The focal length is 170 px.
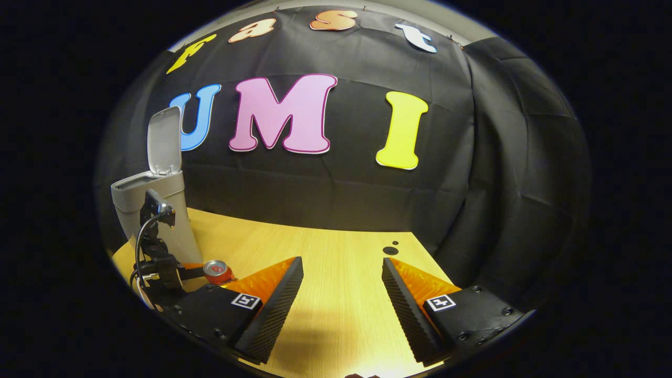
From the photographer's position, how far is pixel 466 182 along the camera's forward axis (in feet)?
1.816

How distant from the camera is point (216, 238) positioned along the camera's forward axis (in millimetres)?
445

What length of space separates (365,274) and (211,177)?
621 millimetres

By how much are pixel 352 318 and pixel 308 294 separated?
0.379 feet

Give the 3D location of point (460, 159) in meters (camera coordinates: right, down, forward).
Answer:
(0.480, -0.153, 0.516)

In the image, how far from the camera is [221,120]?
0.394m

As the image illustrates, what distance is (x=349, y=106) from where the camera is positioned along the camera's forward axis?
42.2cm

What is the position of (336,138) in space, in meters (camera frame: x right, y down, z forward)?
(-0.006, -0.182, 0.458)

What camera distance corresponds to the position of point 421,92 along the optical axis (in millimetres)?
415

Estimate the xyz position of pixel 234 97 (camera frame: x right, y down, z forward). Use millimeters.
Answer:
(-329, -348, 370)

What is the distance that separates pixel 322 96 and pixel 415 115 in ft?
0.980

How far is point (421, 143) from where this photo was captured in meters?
0.483

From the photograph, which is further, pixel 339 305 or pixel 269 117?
pixel 269 117

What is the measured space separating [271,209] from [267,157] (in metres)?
0.210

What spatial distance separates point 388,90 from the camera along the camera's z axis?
0.410 meters

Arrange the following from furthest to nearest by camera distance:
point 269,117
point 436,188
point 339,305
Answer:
point 436,188 → point 269,117 → point 339,305

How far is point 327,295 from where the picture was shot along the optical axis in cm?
31.3

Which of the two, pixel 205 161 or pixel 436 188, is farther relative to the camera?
pixel 436 188

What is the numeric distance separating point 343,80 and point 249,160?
1.317 ft

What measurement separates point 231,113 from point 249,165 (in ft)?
0.685

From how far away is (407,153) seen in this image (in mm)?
491

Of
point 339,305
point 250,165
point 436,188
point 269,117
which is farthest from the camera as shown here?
point 436,188
